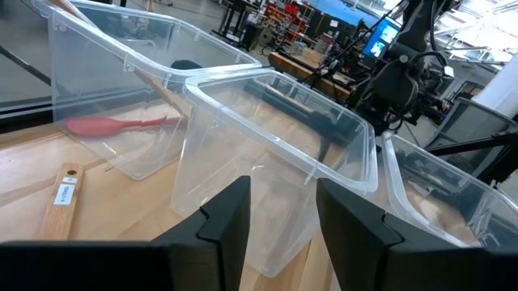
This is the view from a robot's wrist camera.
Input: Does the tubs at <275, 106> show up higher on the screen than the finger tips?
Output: Yes
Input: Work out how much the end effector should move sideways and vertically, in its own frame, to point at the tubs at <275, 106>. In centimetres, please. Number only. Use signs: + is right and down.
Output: (1.3, 3.2)
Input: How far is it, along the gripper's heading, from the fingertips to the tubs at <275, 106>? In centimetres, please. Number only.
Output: 35.2
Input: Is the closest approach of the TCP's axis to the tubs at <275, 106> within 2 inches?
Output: Yes
